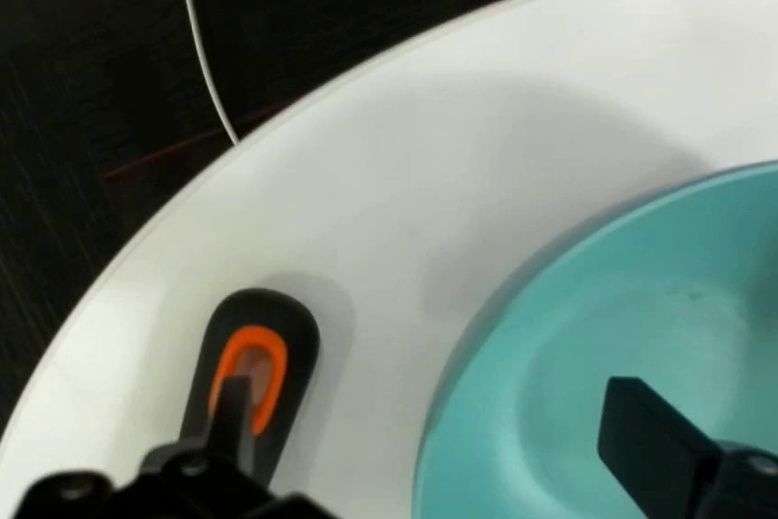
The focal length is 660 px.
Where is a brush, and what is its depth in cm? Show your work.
Position in the image: (296, 379)
Opposite edges: (197, 361), (302, 400)
Apparent size = √((302 − 197)² + (400 − 361)²) = 112 px
Real size ≈ 3.6 cm
Depth = focal length × real size ÷ apparent size = 660 × 3.6 ÷ 112 = 21.2 cm
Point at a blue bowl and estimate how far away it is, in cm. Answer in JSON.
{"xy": [637, 325], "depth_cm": 22.9}
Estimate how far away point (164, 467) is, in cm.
11.5
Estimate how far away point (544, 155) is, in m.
0.21
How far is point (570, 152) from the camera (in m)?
0.21
